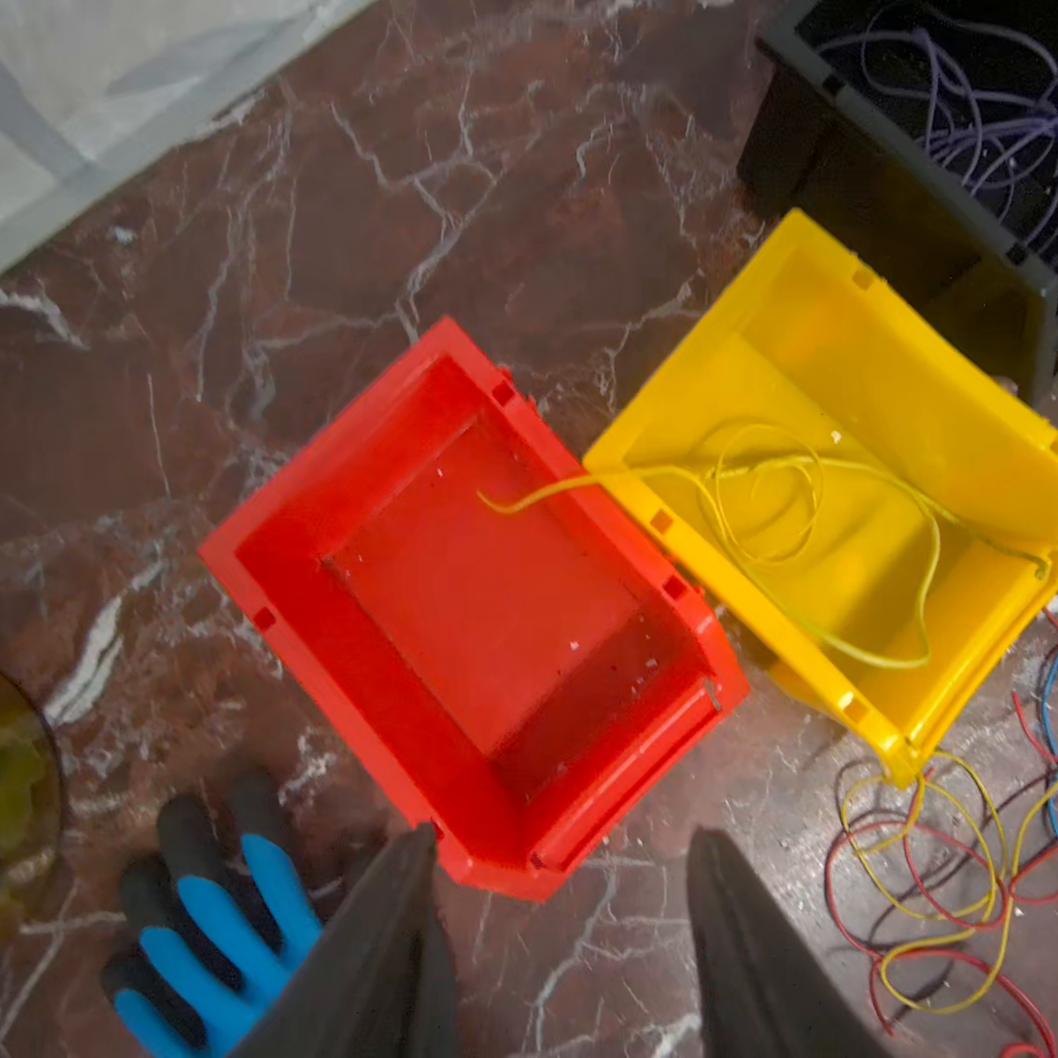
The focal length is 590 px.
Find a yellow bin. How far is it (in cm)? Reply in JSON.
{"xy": [810, 365], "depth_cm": 27.1}
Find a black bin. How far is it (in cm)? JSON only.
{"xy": [834, 160], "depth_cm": 24.4}
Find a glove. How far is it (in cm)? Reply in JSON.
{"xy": [228, 931], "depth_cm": 24.3}
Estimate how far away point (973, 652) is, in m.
0.24
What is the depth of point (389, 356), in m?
0.29
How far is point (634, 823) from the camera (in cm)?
27.3
